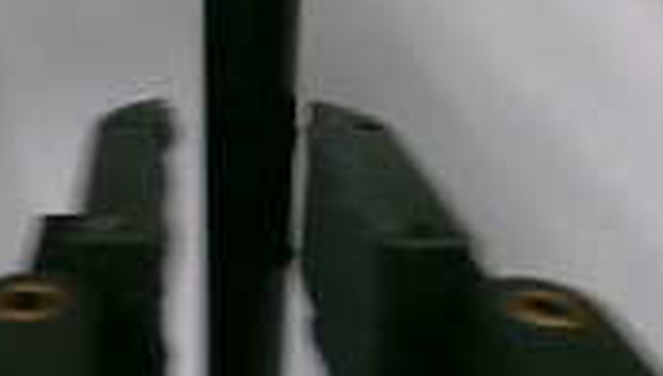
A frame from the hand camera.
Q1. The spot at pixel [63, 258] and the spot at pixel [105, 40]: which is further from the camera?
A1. The spot at pixel [105, 40] is more distant.

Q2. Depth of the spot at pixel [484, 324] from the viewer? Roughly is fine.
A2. It's 70mm away.

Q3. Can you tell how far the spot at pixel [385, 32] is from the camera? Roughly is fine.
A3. 250mm.

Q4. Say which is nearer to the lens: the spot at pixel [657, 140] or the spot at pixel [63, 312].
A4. The spot at pixel [63, 312] is the nearer one.

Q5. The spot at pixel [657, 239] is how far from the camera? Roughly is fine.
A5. About 217mm from the camera.

